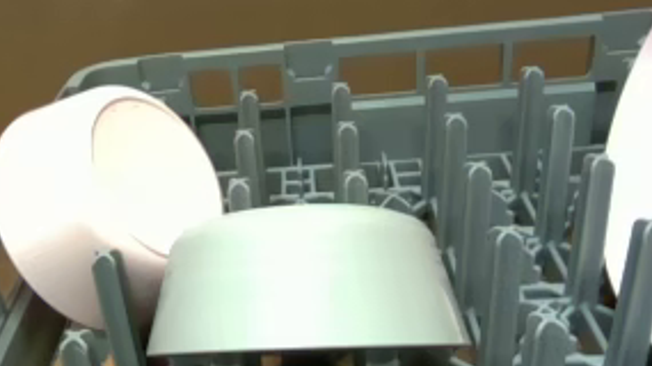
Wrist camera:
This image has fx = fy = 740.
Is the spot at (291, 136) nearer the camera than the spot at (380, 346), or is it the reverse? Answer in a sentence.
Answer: Of the spot at (291, 136) and the spot at (380, 346), the one in front from the camera's view is the spot at (380, 346).
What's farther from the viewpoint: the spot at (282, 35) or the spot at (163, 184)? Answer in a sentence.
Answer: Between the spot at (282, 35) and the spot at (163, 184), the greater distance from the camera belongs to the spot at (282, 35).
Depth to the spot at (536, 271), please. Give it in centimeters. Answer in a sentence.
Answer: The estimated depth of the spot at (536, 271) from the camera is 38.0 centimeters.
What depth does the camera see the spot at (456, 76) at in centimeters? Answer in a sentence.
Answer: Relative to the camera, the spot at (456, 76) sits at a depth of 49.5 centimeters.
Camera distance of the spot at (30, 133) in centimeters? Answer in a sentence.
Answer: The distance from the camera to the spot at (30, 133) is 31.1 centimeters.
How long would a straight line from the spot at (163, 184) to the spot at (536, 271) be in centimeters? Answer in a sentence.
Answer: A straight line from the spot at (163, 184) to the spot at (536, 271) would be 18.5 centimeters long.
